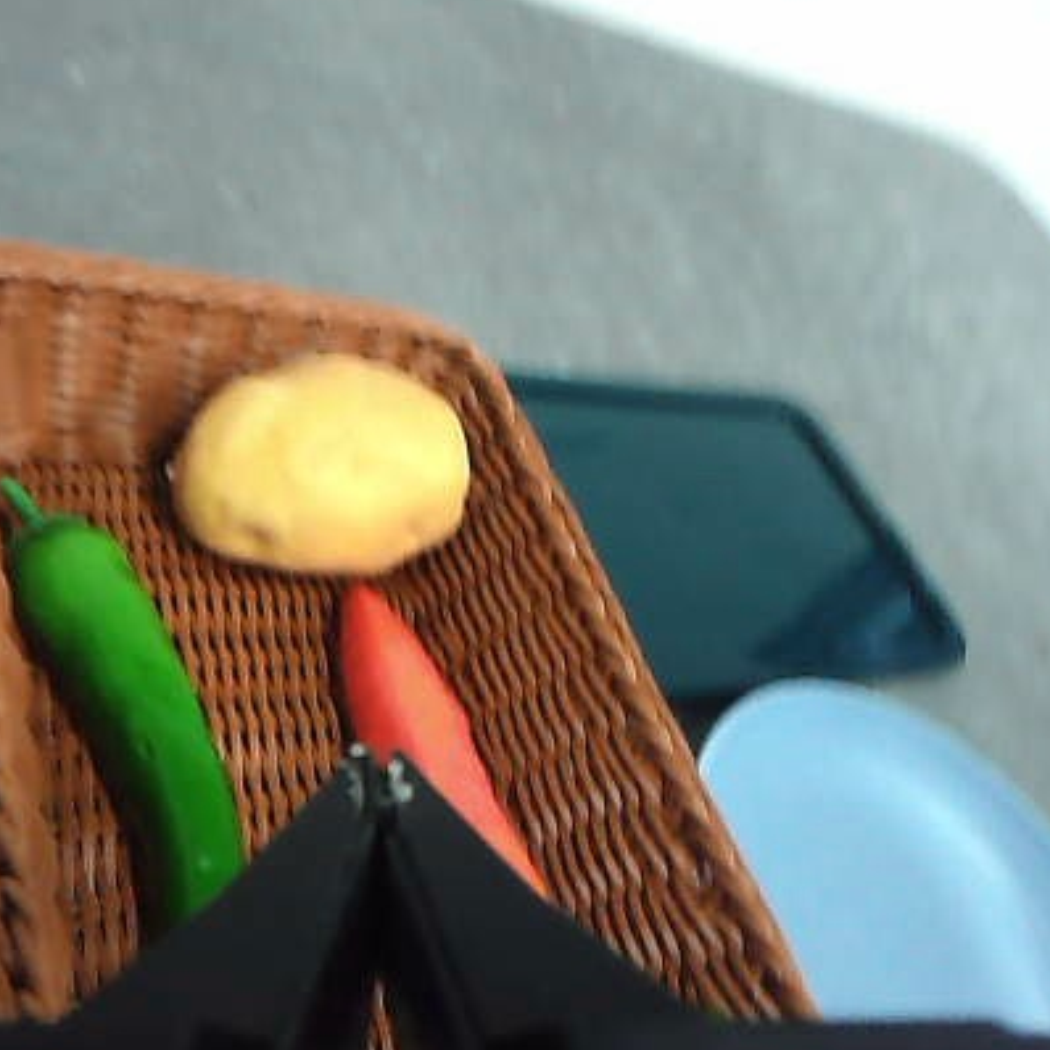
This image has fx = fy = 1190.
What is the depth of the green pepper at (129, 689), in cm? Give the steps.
True size ≈ 3.0 cm
Edges: (72, 712), (185, 669)
Apparent size = √((185 - 72)² + (712 - 669)²) = 121 px
Depth = focal length × true size / apparent size = 1190 × 3.0 / 121 = 29.5 cm
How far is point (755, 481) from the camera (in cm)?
54.9
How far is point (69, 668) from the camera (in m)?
0.295
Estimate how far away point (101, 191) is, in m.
0.465
